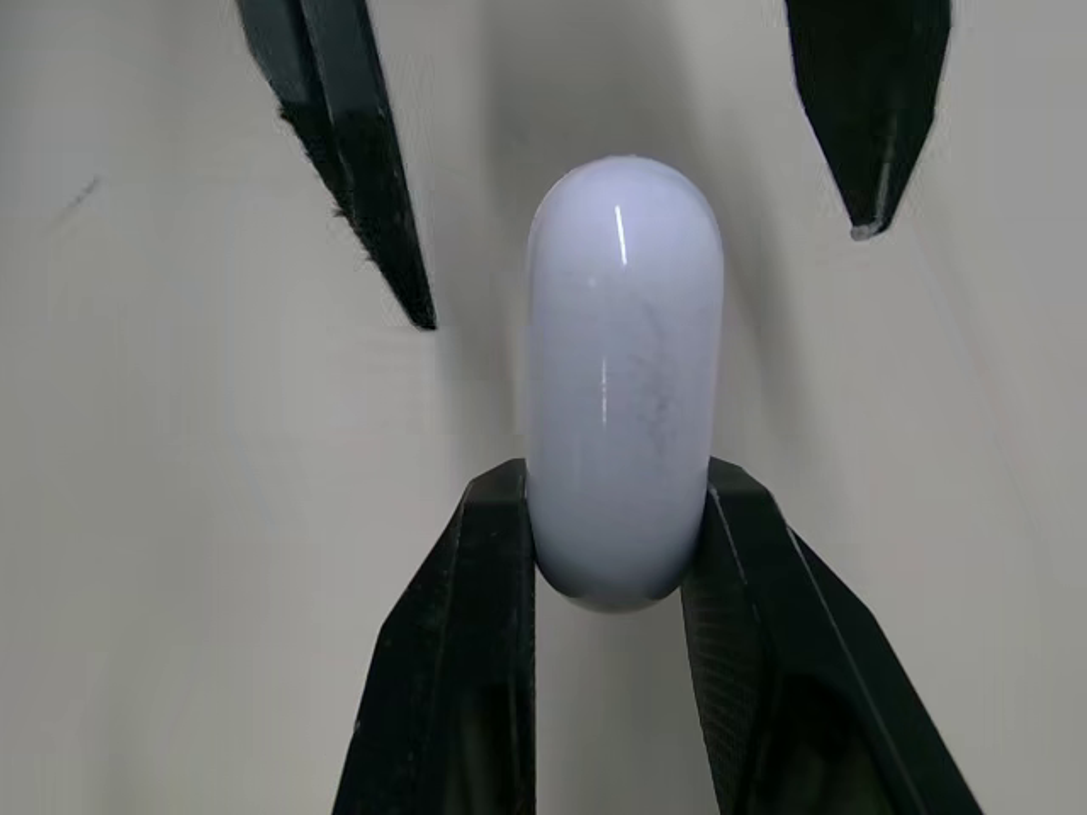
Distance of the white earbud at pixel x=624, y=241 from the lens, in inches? around 2.7 inches
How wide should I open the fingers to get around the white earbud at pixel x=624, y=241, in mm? around 21 millimetres
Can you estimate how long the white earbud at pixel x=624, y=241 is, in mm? around 50 millimetres
